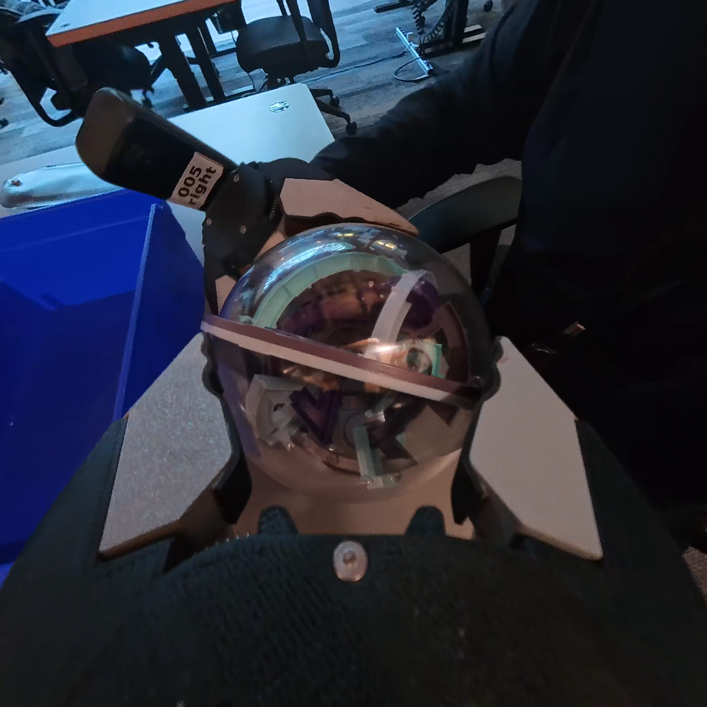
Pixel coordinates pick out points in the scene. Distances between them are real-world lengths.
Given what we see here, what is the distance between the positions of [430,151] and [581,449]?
35.4 cm

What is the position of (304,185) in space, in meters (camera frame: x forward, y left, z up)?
(0.194, 0.032, 0.110)

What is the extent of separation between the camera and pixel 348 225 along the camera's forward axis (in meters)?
0.15

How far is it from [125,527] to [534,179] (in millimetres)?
357

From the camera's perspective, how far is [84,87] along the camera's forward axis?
1443mm

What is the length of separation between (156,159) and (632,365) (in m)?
0.38

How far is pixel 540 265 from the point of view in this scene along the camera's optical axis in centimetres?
28.7

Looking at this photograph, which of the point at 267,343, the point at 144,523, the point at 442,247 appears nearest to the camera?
the point at 144,523

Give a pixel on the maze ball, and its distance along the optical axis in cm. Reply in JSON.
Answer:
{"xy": [344, 367], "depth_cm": 10.0}

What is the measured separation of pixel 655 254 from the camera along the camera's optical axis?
211 mm

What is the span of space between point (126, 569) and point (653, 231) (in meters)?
0.32

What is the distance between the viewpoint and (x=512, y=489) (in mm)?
64

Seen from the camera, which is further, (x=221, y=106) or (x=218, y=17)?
(x=218, y=17)

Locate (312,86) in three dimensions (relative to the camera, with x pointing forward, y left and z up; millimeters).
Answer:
(2276, 312, 2050)

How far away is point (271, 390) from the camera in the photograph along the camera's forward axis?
0.12 m

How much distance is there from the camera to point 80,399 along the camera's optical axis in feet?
0.94

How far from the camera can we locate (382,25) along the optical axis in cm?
273.5

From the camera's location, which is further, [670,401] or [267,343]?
[670,401]

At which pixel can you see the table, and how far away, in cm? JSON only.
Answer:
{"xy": [260, 118], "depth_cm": 51.9}

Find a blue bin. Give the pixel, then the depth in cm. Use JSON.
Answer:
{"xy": [76, 306], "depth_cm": 34.7}
